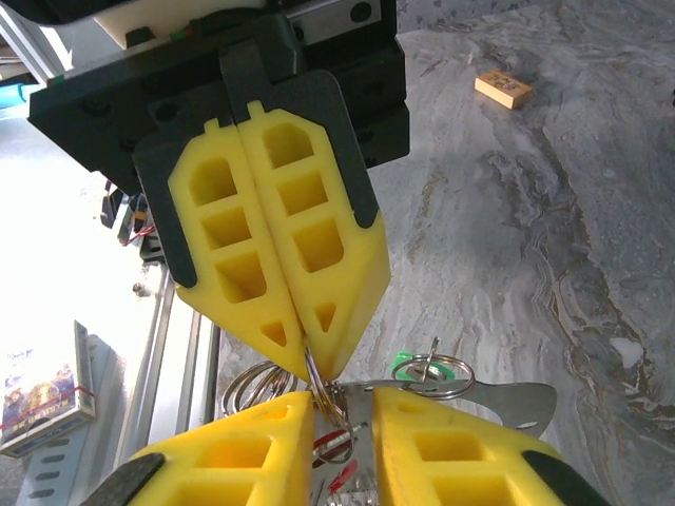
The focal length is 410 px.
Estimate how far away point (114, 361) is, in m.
0.34
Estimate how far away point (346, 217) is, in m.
0.10
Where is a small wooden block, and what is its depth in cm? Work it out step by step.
Pixel: (502, 89)
Endpoints: (479, 77), (526, 100)
Apparent size = √((526 − 479)² + (100 − 77)²) = 52 px
Physical size ≈ 6.1 cm
Depth = focal length × physical size / apparent size = 410 × 6.1 / 52 = 48.1 cm
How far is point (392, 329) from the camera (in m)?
0.32
